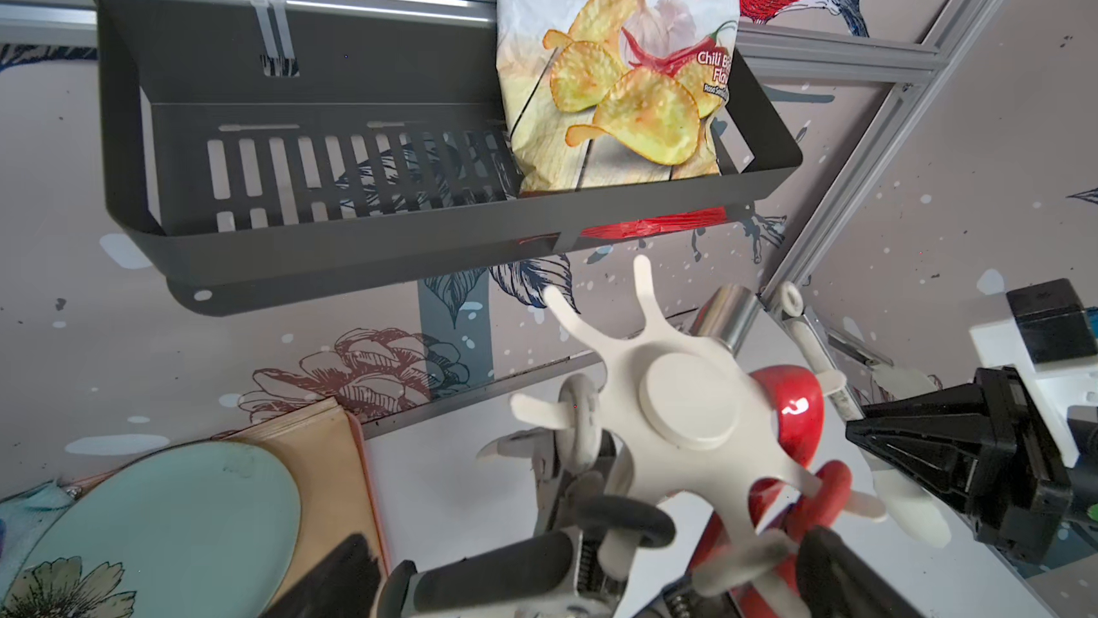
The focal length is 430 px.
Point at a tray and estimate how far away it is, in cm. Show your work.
Location: (340, 177)
Edge pixels: (103, 150), (758, 199)
Size in the image = √((758 - 103)² + (199 - 150)²) = 657 px
Real size ≈ 36.7 cm
Depth = focal length × real size / size in the image = 430 × 36.7 / 657 = 24.0 cm
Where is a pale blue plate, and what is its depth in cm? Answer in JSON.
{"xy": [194, 518], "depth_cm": 40.2}
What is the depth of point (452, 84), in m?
0.290
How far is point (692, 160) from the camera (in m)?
0.288
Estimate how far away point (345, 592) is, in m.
0.086
